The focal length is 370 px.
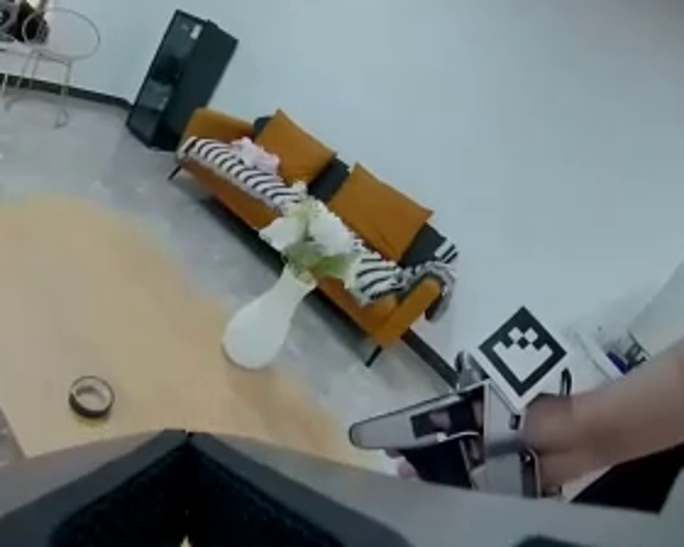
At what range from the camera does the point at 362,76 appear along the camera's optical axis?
2333 millimetres

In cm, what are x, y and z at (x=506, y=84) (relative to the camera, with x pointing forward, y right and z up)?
(209.6, 100.9, 104.0)

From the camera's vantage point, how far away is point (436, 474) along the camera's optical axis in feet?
1.119

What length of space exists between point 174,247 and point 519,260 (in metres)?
1.892

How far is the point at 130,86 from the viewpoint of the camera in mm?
2853

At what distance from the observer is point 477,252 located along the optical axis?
7.487 feet

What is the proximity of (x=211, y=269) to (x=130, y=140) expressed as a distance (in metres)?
1.540

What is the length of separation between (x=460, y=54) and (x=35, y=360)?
2.543 meters

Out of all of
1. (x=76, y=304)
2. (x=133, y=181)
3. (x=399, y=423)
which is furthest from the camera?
(x=133, y=181)

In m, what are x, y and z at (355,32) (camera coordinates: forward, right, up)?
(2.294, 0.192, 1.575)

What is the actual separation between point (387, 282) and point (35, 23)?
2996mm

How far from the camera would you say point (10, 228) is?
47.4 centimetres

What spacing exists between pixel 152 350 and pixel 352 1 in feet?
8.693

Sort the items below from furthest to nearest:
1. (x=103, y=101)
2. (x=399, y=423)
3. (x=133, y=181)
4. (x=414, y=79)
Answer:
(x=103, y=101) > (x=414, y=79) > (x=133, y=181) > (x=399, y=423)

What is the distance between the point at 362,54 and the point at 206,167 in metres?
1.285

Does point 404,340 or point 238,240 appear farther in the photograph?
point 404,340

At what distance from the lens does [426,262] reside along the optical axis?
2253 mm

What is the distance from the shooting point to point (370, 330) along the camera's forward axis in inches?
72.58

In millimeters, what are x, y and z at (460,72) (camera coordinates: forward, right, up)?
(2158, 768, 1156)

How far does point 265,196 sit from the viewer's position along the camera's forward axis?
1.926 metres

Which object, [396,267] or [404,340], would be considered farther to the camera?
[404,340]

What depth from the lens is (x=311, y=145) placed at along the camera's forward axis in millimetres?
2285

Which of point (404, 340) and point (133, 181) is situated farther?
point (404, 340)
